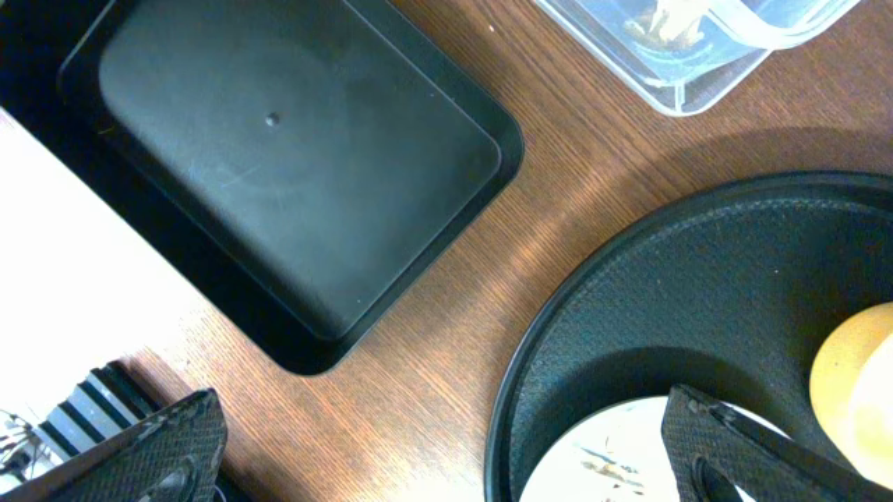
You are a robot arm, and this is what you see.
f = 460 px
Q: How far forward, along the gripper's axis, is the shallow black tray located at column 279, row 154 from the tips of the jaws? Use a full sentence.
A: The remaining forward travel before the fingers are even with the shallow black tray located at column 279, row 154 is 8.2 inches.
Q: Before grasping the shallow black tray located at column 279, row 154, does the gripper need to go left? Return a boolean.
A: True
